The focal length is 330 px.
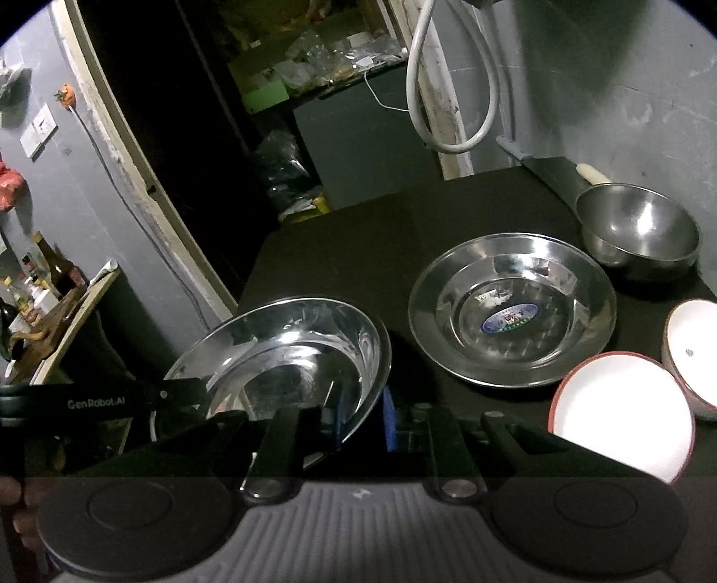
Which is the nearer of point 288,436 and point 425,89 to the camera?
point 288,436

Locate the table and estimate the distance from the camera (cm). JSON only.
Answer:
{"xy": [359, 242], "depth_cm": 39.2}

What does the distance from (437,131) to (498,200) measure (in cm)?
37.3

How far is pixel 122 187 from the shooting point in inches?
25.04

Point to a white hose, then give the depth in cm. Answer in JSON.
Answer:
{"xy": [413, 82], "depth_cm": 44.1}

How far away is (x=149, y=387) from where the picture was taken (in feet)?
0.500

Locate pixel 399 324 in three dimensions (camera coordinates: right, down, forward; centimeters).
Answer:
(3.0, 1.0, 27.4)

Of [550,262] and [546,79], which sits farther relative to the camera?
[546,79]

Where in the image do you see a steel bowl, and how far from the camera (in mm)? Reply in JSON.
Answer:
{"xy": [637, 229], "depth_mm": 216}

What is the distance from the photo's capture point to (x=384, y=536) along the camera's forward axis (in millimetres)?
43

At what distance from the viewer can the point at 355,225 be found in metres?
0.426

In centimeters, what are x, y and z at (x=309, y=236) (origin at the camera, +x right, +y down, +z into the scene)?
(-7.4, -10.5, 45.0)

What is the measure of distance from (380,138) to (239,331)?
0.927m

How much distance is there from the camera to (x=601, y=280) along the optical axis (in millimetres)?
198

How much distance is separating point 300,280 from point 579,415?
0.309 metres

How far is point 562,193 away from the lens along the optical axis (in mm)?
326

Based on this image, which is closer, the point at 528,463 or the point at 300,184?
the point at 528,463

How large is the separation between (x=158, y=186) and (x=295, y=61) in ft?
4.270

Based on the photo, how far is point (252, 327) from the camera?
24.0cm

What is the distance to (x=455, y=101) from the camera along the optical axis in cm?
56.4
